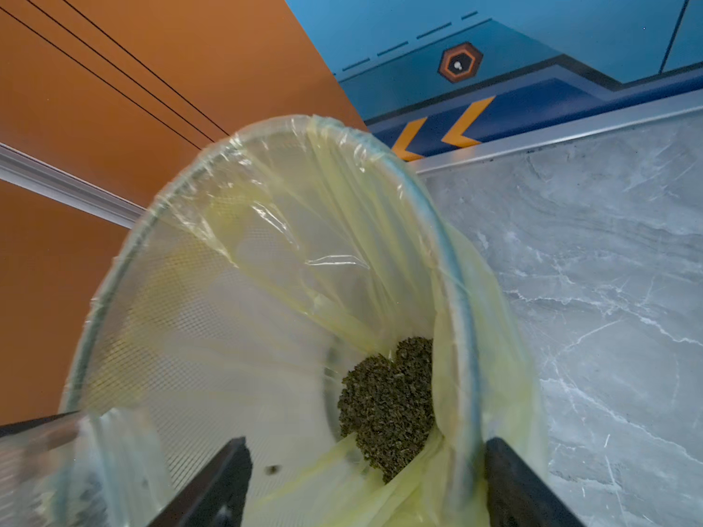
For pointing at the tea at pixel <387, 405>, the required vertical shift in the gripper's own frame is down.
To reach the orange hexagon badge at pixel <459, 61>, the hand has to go right.
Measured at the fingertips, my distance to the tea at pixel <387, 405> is 23.4 centimeters.
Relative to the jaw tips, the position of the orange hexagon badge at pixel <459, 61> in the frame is higher.
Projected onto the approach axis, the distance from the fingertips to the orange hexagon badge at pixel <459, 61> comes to 33.9 centimeters.
